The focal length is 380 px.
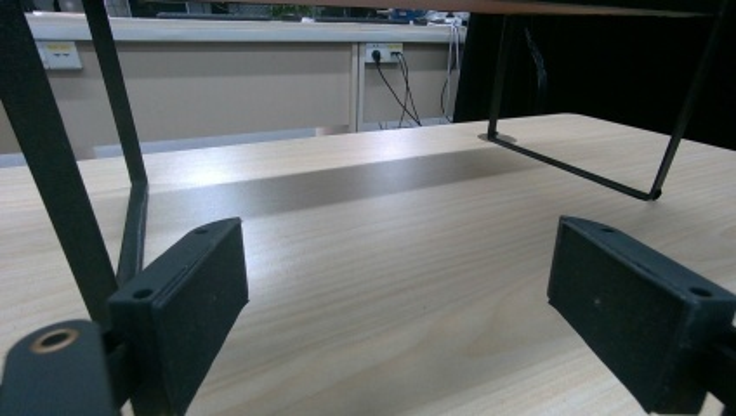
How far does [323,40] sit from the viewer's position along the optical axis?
4.430ft

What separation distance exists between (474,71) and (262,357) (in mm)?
1559

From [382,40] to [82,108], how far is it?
3.388ft

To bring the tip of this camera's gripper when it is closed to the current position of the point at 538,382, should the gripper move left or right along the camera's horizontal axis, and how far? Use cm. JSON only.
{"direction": "right", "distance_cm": 5.0}

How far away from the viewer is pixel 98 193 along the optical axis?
266mm

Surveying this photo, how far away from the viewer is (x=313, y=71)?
4.522 feet

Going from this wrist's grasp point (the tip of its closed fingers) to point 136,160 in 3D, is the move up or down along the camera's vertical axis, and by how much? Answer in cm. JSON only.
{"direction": "up", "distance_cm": 4.3}

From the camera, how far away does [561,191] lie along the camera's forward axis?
0.951 feet

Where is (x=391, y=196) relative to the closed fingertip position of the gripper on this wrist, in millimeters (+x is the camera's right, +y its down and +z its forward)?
(8, -16, 156)

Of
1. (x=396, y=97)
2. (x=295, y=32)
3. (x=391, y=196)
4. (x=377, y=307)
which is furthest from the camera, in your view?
(x=396, y=97)

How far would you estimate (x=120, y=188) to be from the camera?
27.8 centimetres

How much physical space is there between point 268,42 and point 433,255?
4.148 ft

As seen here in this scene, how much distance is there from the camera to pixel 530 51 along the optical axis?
124.3 cm

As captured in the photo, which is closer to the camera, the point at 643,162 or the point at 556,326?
the point at 556,326

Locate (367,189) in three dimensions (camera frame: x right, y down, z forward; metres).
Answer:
(0.000, -0.014, 0.280)

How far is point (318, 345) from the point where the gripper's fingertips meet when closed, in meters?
0.059

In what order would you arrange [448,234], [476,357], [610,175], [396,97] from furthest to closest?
[396,97], [610,175], [448,234], [476,357]

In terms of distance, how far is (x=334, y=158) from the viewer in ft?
1.116

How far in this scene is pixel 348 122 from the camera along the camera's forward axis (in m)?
1.536

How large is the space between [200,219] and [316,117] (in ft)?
4.197

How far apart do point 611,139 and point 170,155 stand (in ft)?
1.522

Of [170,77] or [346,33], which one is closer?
[170,77]

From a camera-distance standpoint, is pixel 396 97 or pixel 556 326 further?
pixel 396 97

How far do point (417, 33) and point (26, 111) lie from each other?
63.55 inches

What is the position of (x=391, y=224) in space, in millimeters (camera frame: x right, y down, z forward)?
(15, 10, 232)

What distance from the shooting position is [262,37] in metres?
1.240

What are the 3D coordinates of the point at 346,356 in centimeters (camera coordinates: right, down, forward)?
(-0.8, 5.4, 13.7)
